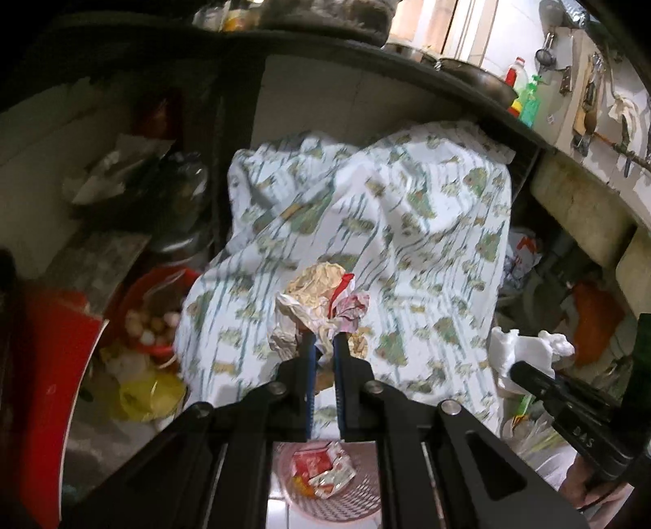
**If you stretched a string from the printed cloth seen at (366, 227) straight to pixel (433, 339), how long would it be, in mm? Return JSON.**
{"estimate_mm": 277}

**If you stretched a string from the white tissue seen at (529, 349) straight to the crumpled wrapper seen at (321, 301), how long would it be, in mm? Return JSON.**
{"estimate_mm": 174}

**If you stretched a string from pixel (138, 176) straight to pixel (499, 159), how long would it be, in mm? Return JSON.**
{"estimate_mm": 855}

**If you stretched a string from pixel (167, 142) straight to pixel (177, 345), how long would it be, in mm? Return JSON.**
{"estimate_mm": 494}

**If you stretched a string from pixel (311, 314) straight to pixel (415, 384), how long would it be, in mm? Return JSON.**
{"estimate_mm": 345}

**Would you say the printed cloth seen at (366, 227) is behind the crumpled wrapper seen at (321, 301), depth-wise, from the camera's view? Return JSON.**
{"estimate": true}

